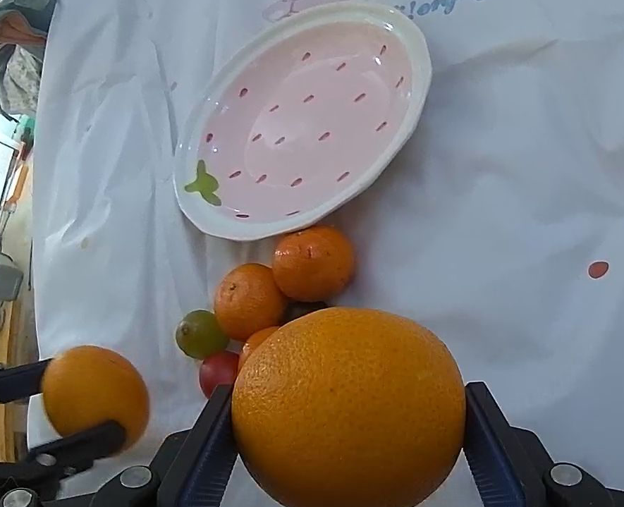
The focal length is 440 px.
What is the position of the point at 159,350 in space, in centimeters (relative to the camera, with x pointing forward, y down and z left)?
(27.8, 6.4, 10.4)

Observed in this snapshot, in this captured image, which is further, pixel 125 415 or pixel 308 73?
pixel 308 73

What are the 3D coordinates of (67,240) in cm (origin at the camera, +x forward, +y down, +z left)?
(36.4, -1.5, 23.1)

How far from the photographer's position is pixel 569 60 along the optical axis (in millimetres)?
200

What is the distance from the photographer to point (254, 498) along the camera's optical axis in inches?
7.88

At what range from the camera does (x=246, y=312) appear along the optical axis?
231 millimetres

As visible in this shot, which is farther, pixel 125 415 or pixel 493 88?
pixel 493 88

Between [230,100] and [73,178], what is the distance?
0.670 ft

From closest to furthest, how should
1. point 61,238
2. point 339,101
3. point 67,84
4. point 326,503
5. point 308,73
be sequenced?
1. point 326,503
2. point 339,101
3. point 308,73
4. point 61,238
5. point 67,84

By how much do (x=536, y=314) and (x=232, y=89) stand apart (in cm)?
28.3

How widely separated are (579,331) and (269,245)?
0.597 feet

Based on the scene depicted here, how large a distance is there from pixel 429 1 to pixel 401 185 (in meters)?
0.16

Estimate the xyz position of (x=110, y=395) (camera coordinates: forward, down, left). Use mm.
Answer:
(194, 69, 103)

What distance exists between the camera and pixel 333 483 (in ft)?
0.27

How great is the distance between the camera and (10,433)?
1101 mm

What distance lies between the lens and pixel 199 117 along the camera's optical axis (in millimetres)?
331

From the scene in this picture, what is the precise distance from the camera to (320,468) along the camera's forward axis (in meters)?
0.08

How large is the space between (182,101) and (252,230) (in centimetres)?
19.4

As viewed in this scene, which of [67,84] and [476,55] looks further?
[67,84]

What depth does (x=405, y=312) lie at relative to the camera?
20.8cm

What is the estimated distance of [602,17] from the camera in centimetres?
19.5

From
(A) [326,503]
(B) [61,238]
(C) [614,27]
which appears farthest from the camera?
(B) [61,238]

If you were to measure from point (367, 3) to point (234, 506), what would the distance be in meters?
0.33
